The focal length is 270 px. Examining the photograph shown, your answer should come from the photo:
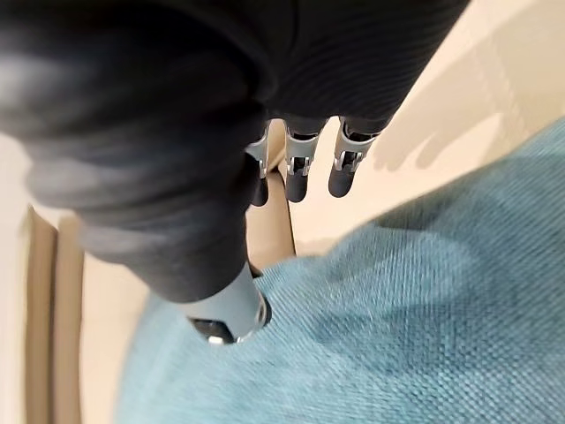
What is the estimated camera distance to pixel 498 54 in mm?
143

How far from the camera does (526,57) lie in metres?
0.13

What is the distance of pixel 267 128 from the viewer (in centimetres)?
8.6

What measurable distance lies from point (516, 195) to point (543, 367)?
0.07 m

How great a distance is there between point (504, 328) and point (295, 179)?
11.4 centimetres

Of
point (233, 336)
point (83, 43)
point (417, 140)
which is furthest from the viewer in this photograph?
point (417, 140)

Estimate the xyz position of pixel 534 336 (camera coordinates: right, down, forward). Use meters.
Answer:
(0.093, 0.041, 0.095)

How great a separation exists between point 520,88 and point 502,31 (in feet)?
0.12

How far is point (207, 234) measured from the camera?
0.220 ft

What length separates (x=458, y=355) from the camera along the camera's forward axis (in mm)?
105

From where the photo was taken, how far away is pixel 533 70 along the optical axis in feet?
0.42

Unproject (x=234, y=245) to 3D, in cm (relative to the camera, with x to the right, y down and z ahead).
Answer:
(-1.2, 0.6, 7.7)

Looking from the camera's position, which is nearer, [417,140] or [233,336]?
[233,336]

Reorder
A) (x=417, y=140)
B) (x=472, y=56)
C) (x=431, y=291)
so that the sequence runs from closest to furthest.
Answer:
(x=431, y=291), (x=472, y=56), (x=417, y=140)

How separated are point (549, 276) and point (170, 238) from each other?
13.8cm

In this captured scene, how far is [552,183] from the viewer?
114mm

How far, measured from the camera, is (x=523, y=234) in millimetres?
114

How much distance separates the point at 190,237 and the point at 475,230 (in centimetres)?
13.2

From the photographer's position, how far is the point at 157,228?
61 mm

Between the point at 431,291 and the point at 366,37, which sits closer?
the point at 366,37

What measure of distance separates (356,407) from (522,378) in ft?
0.20

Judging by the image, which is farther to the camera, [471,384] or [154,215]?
[471,384]

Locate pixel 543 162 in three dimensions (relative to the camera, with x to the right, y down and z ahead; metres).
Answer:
(0.121, -0.027, 0.119)
